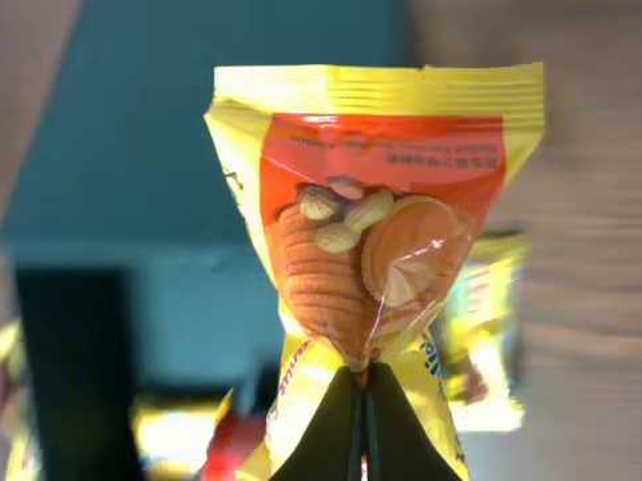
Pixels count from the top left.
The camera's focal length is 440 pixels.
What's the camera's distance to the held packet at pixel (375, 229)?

8 cm

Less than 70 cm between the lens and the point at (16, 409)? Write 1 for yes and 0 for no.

1

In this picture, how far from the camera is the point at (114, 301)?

30 cm

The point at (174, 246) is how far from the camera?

20 cm

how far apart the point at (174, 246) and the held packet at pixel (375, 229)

14 cm

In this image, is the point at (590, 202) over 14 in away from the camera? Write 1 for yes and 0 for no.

0

